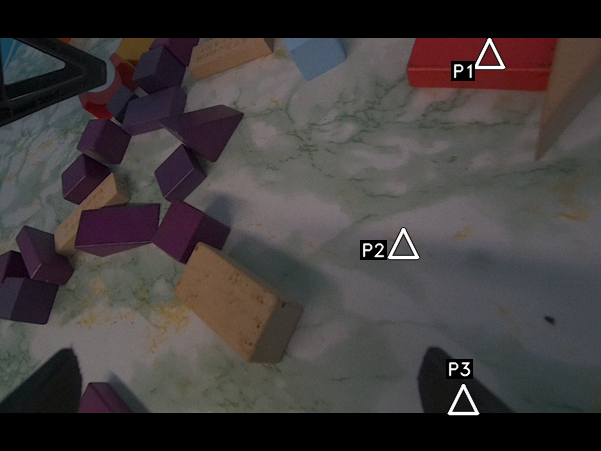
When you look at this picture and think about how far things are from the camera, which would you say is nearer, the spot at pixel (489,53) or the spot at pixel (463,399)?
Comparing the spot at pixel (489,53) with the spot at pixel (463,399), the nearer to the camera is the spot at pixel (463,399).
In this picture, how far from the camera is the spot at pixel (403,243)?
The spot at pixel (403,243) is at a depth of 18.0 cm.
